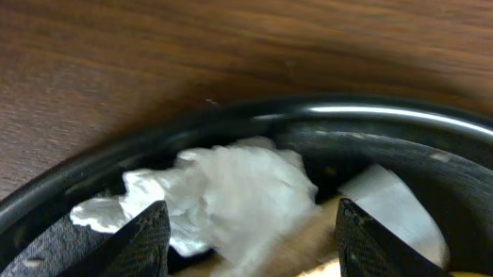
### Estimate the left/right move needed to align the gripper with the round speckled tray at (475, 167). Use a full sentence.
The lateral offset of the round speckled tray at (475, 167) from the gripper fingertips is 9.1 centimeters right.

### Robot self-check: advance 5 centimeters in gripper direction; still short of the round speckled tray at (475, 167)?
nope

